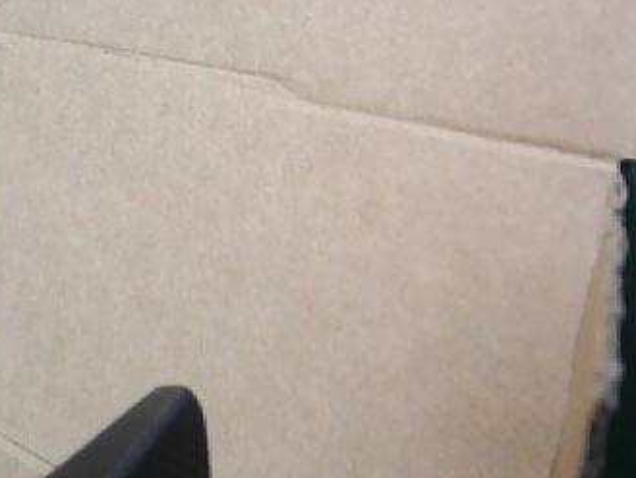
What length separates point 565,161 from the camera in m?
0.16

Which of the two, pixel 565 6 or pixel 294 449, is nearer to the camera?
pixel 565 6

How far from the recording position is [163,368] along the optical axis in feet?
0.77

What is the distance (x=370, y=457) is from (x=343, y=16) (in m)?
0.09

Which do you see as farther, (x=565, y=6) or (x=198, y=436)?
(x=565, y=6)

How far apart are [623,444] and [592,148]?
5.1 centimetres

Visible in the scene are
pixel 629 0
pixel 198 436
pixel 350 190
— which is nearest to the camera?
pixel 198 436

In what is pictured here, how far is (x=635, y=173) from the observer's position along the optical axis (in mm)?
155

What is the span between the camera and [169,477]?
0.11m

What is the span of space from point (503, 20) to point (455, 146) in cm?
2.5

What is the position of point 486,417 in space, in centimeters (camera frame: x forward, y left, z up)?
(17.6, -3.1, -3.3)

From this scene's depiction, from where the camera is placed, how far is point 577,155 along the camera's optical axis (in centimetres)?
16.2

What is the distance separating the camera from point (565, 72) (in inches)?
6.43

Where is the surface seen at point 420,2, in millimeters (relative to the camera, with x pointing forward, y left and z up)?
(183, -20, 46)

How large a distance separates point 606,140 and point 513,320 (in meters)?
0.04

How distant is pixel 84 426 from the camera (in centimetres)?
25.3

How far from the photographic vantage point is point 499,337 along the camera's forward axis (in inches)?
6.82

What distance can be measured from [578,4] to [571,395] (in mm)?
68

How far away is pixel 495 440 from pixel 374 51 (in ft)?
0.26

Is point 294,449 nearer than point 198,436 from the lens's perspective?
No

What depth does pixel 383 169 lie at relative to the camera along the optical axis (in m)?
0.19

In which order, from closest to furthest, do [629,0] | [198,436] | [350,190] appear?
[198,436]
[629,0]
[350,190]

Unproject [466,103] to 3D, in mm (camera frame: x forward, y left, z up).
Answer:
(176, -28, 25)
